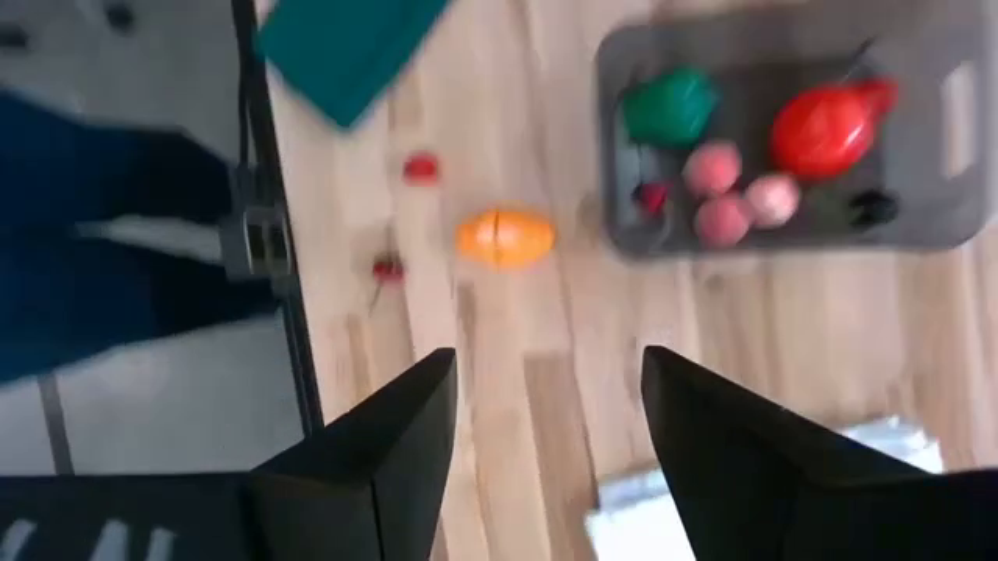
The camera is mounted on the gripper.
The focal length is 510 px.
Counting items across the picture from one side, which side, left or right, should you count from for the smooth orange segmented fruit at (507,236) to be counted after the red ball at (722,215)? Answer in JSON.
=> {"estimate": "right"}
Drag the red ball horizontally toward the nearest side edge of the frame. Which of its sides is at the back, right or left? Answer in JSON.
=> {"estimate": "left"}
